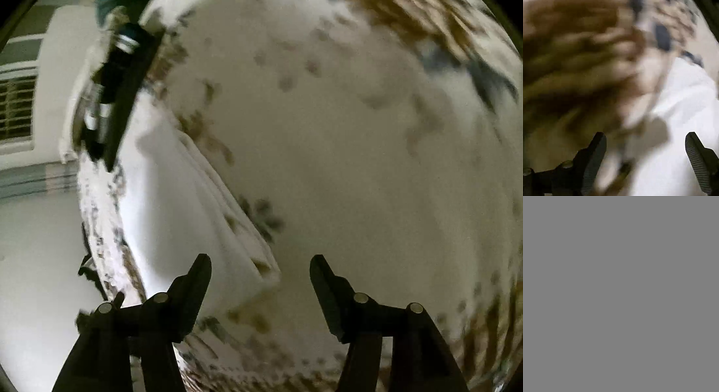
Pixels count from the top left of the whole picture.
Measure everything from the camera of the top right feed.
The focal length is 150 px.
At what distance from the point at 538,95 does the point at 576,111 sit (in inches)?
1.48

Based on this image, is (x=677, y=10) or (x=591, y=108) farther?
(x=677, y=10)

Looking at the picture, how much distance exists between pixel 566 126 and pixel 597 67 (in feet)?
0.208

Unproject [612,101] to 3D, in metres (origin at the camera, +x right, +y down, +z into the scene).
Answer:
(-0.009, 0.003, 0.152)

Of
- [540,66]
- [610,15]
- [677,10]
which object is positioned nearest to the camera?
[540,66]

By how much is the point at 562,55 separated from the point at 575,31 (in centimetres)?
2.7

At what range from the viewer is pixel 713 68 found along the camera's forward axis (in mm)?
291

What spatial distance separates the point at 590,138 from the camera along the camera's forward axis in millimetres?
137

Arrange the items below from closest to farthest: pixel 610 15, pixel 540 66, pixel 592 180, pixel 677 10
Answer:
pixel 592 180 → pixel 540 66 → pixel 610 15 → pixel 677 10

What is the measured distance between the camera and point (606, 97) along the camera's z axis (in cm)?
14.9

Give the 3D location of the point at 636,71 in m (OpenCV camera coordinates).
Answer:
(0.017, -0.030, 0.169)

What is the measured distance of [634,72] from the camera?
0.549 ft

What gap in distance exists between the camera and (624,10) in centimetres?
16.1

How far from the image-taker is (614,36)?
0.154 meters

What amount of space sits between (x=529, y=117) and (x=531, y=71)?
3.7 centimetres

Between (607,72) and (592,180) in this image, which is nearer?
(592,180)

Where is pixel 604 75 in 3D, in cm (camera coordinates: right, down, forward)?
(-1.7, -2.2, 14.8)

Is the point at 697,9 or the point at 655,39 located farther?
the point at 697,9

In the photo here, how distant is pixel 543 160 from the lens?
11.1cm

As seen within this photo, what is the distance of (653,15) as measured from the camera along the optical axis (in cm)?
18.6

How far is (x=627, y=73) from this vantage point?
162 mm

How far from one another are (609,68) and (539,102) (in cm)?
7.5

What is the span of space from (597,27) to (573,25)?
0.026 m
